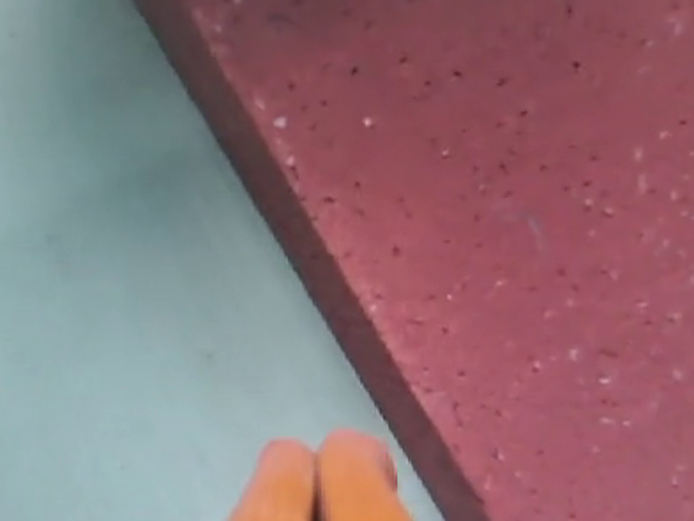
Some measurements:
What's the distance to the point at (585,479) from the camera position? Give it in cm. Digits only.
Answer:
16.7
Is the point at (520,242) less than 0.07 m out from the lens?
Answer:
No.
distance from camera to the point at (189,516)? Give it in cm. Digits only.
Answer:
19.7
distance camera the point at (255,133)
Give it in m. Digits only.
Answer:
0.161
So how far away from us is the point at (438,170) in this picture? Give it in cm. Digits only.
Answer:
16.3
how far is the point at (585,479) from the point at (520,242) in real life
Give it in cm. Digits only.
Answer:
4.7
